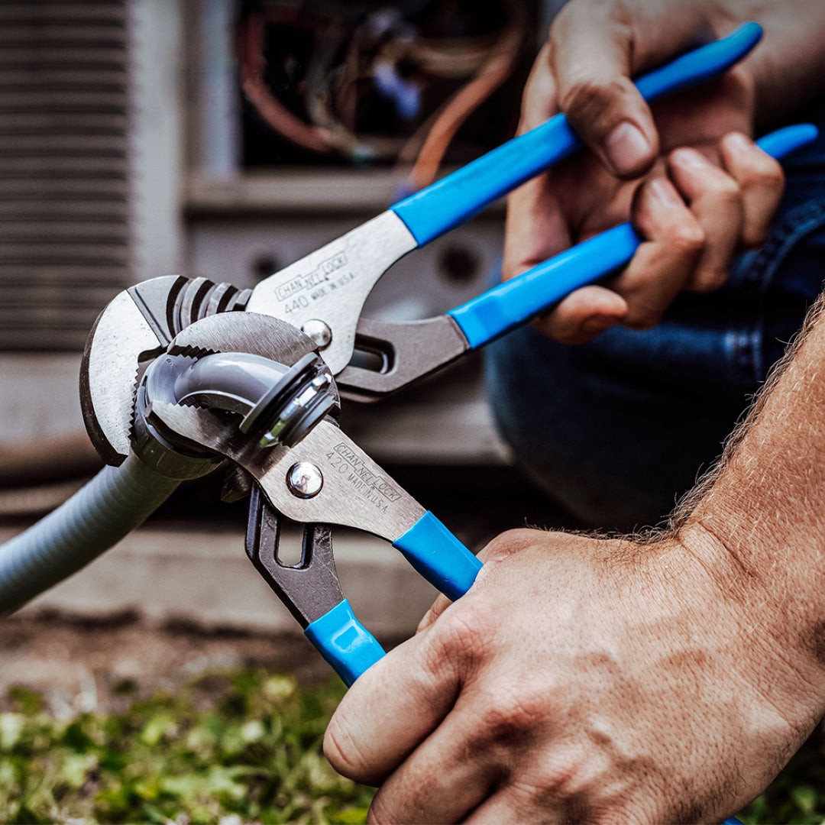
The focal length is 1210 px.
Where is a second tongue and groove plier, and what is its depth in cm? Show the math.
Pixel: (334, 335)
Endpoints: (106, 459), (760, 28)
Span in pixels = √((760 − 106)² + (459 − 28)²) = 783 px
True span ≈ 27.0 cm
Depth = focal length × true span ÷ span in pixels = 1210 × 27.0 ÷ 783 = 41.7 cm
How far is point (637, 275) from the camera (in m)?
0.51
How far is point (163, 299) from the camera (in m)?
0.42
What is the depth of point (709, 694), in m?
0.36
